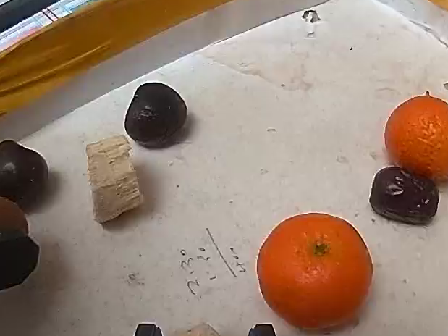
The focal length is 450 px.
Q: Which side of the small orange seen at (313,266) is the tan cut chunk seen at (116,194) not on, right or left?
A: right
Q: After a top-bottom mirror of this image, would the tan cut chunk sit in the left or right half?
A: left
Q: If a waterline drawn on the image rose steadily from its bottom edge, which of the tan cut chunk or the small orange seen at (313,266) would it reach first?
A: the small orange
Q: If y grows downward from the top of the photo, does the tan cut chunk have a bigger y than the small orange seen at (313,266)?
A: no
Q: Which way should the camera turn, left or right, for the small orange seen at (313,266) to still be visible after whatever is at the centre of the current view has left the frame?
A: right
